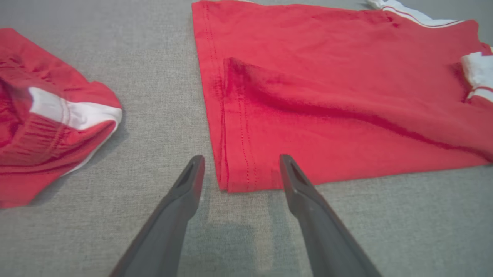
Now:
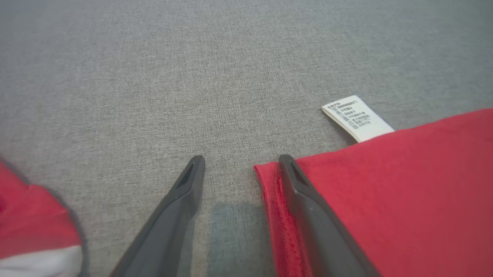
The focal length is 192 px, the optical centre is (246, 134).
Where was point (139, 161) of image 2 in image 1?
[158, 77]
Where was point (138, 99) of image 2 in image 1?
[159, 47]
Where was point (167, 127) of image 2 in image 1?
[176, 63]
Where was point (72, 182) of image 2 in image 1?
[117, 83]
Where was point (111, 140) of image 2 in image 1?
[141, 66]
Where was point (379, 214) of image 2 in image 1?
[289, 113]
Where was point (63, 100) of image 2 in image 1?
[111, 43]
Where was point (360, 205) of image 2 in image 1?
[280, 108]
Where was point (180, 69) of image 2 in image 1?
[187, 34]
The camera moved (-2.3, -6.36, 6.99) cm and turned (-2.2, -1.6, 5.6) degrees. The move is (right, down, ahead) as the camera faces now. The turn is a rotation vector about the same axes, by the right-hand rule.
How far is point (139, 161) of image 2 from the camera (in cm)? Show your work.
In image 1: (158, 77)
Lens distortion: small
Without the rotation = (158, 77) rotated by (2.2, 1.6, -5.6) degrees = (158, 78)
Disparity in y = 78 - 161 = -83 px
Pixels from centre = 78 - 134 = -56 px
Depth = (focal length * move down - pixels from centre * move ahead) / disparity = (192 * (-6.36) - (-56) * 6.99) / (-83) = (-1221.12 - (-391.44)) / (-83) = -829.68 / (-83) = 10.0 cm
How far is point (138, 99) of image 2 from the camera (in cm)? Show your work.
In image 1: (159, 47)
Lens distortion: small
Without the rotation = (159, 47) rotated by (2.2, 1.6, -5.6) degrees = (156, 48)
Disparity in y = 48 - 99 = -51 px
Pixels from centre = 48 - 134 = -86 px
Depth = (focal length * move down - pixels from centre * move ahead) / disparity = (192 * (-6.36) - (-86) * 6.99) / (-51) = (-1221.12 - (-601.14)) / (-51) = -619.98 / (-51) = 12.2 cm
